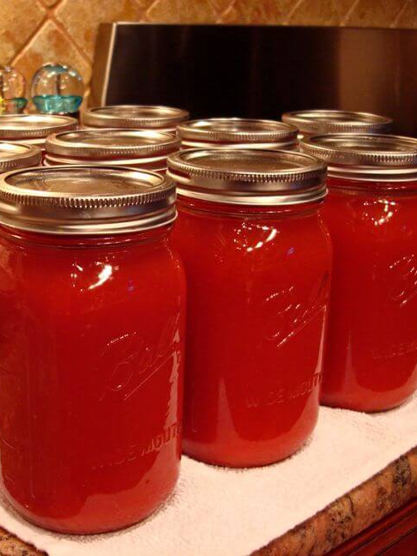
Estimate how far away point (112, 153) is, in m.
0.613
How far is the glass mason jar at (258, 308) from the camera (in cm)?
54.4
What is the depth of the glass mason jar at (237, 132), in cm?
67.2
